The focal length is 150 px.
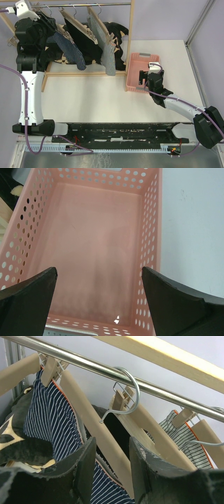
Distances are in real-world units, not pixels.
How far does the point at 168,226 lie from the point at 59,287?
0.243m

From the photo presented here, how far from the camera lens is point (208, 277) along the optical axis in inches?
11.50

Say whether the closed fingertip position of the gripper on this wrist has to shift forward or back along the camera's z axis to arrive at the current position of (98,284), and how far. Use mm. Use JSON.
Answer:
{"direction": "forward", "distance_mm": 114}

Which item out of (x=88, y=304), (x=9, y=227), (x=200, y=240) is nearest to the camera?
(x=9, y=227)

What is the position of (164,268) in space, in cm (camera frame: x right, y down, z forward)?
(9.5, 3.1, 28.7)

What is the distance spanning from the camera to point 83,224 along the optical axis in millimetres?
297

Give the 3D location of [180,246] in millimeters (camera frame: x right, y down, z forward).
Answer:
(133, -10, 306)

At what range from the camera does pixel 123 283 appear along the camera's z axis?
26.8cm

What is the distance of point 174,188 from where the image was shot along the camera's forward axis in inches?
14.00

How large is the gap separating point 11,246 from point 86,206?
0.541 ft

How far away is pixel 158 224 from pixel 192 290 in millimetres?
145

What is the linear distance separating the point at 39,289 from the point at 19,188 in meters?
0.239

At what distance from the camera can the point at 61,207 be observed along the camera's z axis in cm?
30.4

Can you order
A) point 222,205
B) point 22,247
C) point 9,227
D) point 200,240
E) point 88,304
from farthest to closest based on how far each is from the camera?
point 222,205 → point 200,240 → point 88,304 → point 22,247 → point 9,227

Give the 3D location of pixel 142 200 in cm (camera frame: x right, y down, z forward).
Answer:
(6.5, -11.0, 32.9)

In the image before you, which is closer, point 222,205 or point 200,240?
point 200,240

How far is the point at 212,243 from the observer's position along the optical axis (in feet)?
1.040

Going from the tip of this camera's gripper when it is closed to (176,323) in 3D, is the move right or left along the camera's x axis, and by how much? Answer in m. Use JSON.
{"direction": "right", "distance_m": 0.049}

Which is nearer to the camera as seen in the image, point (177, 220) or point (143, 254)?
point (143, 254)

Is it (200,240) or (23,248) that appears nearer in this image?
(23,248)

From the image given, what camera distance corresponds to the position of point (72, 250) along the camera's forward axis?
10.90 inches

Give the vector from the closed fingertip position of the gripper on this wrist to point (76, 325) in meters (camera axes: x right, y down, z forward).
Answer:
(-0.036, 0.086, 0.061)

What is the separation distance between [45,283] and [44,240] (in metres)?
0.184

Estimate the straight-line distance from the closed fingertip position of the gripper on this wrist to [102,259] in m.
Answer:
0.129

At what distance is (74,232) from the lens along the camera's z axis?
28.9cm

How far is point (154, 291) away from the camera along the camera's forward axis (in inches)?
4.68

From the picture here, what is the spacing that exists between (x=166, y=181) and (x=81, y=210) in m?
0.212
